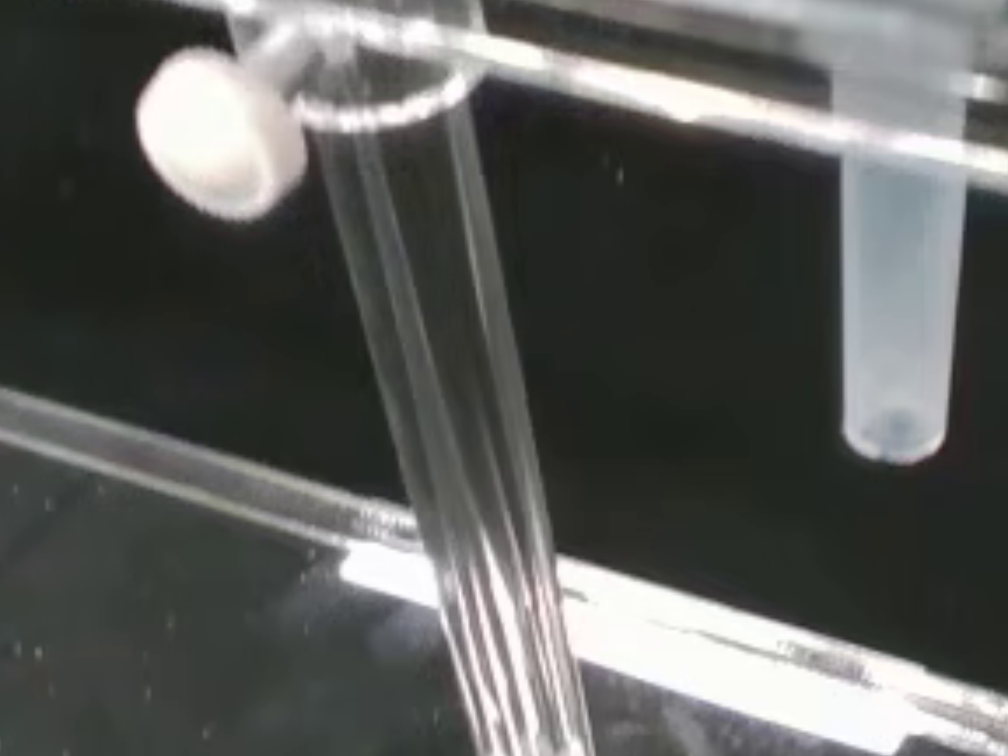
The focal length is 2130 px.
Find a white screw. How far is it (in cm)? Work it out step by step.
Pixel: (229, 134)
Edge pixels: (217, 217), (227, 53)
Span in the image = √((227 − 217)² + (217 − 53)²) = 164 px
Actual span ≈ 1.4 cm
Distance from the camera = focal length × actual span / span in the image = 2130 × 1.4 / 164 = 18.2 cm
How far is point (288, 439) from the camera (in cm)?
37.8
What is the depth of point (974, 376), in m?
0.372
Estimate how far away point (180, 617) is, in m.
0.350
